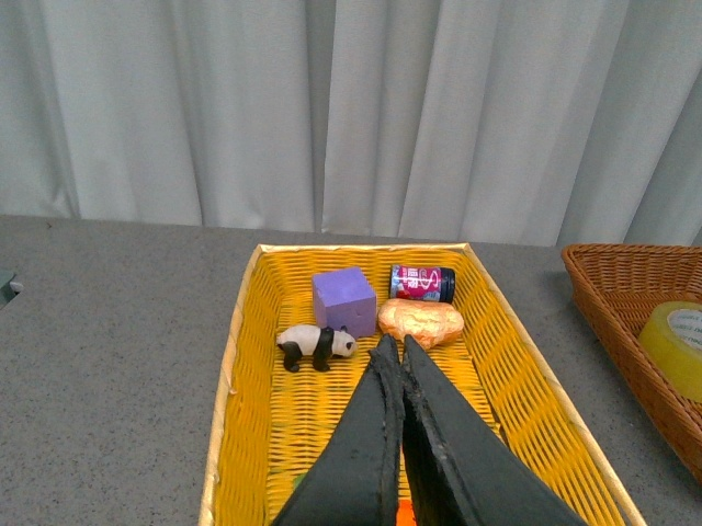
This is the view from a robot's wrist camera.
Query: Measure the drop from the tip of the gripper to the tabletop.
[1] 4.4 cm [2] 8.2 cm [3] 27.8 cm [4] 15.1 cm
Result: 3
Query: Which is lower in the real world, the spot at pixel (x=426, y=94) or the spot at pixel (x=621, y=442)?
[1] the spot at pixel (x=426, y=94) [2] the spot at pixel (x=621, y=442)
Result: 2
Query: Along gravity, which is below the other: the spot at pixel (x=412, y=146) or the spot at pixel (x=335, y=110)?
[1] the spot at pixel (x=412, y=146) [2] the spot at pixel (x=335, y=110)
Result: 1
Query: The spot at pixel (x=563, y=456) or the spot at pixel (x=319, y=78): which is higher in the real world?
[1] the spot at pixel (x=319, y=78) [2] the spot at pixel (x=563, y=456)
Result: 1
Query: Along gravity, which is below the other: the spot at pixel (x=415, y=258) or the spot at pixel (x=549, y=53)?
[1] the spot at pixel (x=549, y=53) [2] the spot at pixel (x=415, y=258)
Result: 2
